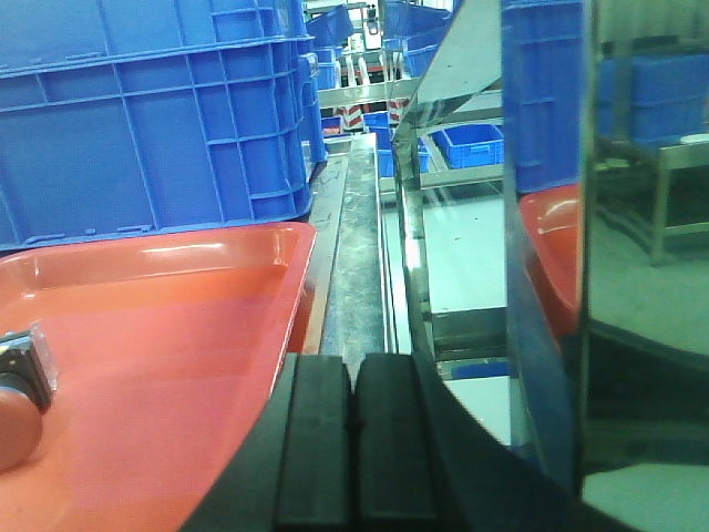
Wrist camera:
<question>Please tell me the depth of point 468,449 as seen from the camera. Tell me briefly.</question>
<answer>3.1 inches.</answer>
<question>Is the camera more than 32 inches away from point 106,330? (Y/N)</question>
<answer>N.</answer>
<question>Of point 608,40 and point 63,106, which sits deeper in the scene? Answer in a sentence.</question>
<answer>It would be point 63,106.</answer>
